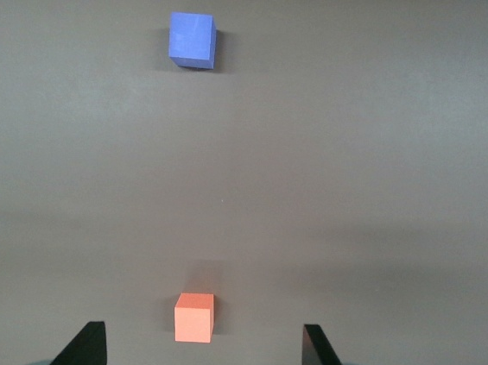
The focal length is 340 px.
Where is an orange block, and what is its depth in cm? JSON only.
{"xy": [193, 306], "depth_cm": 56.9}
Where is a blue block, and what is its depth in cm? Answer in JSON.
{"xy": [191, 30], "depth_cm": 47.2}
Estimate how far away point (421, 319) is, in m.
0.60
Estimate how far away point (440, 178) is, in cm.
55.3
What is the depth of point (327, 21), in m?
0.52
